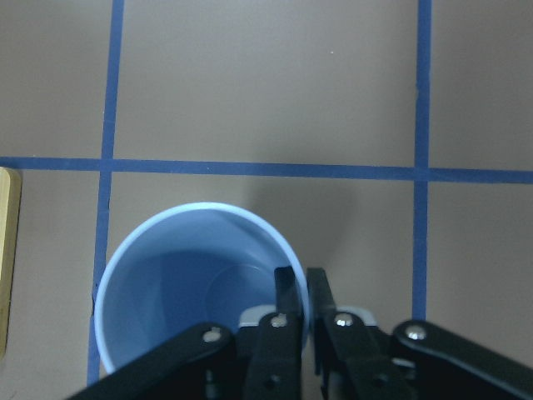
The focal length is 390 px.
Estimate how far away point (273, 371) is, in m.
0.08
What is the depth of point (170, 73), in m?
0.30
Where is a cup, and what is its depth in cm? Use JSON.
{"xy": [201, 262], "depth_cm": 21.6}
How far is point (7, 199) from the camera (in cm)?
29.9
